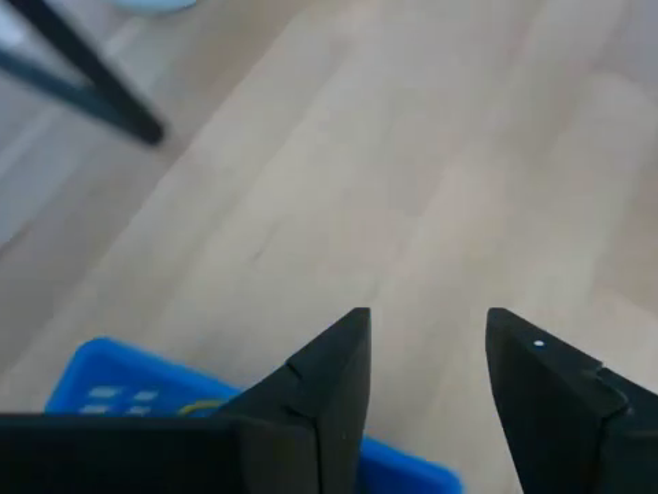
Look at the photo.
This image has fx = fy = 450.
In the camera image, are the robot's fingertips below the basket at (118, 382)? no
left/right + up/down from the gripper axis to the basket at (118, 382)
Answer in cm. left by 12.1 cm / down by 5.8 cm
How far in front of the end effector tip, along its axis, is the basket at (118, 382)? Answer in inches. around 2.2 in
